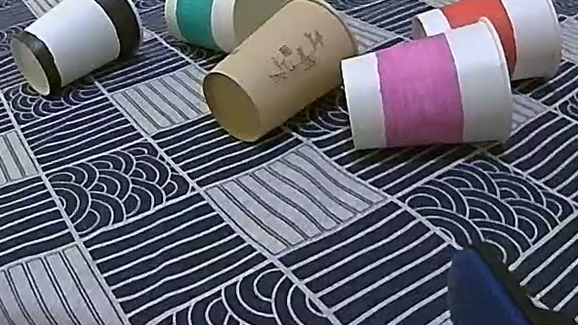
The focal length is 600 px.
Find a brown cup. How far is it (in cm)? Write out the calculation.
Position in the image: (283, 66)
Edges: (221, 124), (341, 19)
Size in pixels = sqrt((341 - 221)^2 + (124 - 19)^2) = 159 px
True size ≈ 10.4 cm
Depth = focal length * true size / size in pixels = 600 * 10.4 / 159 = 39.2 cm
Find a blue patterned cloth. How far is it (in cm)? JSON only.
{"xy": [196, 295], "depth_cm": 26.8}
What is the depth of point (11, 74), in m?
0.530
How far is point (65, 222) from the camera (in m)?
0.331
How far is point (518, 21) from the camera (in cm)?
35.4
